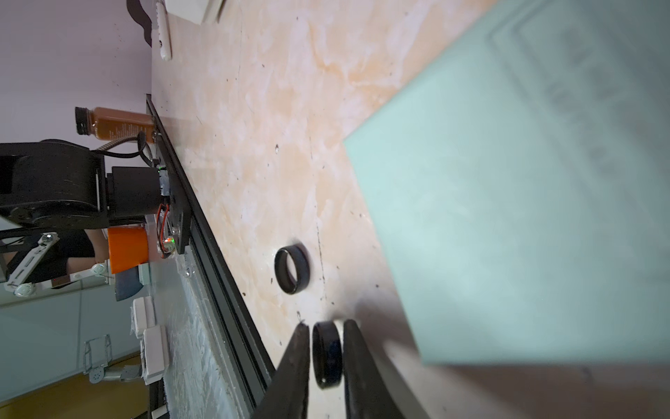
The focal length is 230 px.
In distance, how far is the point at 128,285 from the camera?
25.69 inches

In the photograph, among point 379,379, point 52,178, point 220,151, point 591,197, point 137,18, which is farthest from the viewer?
point 137,18

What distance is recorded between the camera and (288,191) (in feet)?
0.428

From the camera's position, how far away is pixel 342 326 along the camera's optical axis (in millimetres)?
105

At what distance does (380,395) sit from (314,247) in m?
0.064

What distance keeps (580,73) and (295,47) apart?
118mm

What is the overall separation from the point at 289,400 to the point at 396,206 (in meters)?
0.055

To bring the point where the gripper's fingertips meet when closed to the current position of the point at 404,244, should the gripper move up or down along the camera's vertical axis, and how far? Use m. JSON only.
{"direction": "up", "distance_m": 0.042}

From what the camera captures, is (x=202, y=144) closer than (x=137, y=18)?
Yes

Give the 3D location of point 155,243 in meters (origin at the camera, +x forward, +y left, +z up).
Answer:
(0.526, 0.383, -0.089)

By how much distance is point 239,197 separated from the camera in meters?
0.180

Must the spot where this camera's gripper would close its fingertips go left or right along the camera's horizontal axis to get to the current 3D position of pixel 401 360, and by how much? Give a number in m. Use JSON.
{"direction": "right", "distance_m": 0.026}

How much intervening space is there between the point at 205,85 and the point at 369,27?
0.643 ft

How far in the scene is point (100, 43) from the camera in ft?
1.485

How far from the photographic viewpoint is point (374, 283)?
0.297 feet

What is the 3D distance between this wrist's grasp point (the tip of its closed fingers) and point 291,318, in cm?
4.8

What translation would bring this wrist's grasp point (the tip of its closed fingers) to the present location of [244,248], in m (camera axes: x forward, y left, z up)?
(0.084, 0.064, 0.018)

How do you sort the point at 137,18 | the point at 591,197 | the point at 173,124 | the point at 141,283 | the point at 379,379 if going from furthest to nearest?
the point at 141,283 → the point at 137,18 → the point at 173,124 → the point at 379,379 → the point at 591,197

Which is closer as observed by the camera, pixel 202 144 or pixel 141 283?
pixel 202 144

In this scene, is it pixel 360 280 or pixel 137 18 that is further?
pixel 137 18

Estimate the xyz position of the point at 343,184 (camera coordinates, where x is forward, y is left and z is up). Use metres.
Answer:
(0.100, -0.007, 0.007)

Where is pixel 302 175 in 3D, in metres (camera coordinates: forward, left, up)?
(0.121, 0.013, 0.013)

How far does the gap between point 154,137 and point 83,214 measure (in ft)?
0.741

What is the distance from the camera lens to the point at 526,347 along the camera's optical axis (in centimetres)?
3.5

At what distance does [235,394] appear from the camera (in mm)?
192

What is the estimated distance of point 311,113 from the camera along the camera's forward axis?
113 millimetres

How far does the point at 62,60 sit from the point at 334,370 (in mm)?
672
